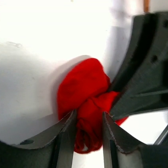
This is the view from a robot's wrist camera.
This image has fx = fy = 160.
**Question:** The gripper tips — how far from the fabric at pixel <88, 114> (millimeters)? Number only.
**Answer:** 3

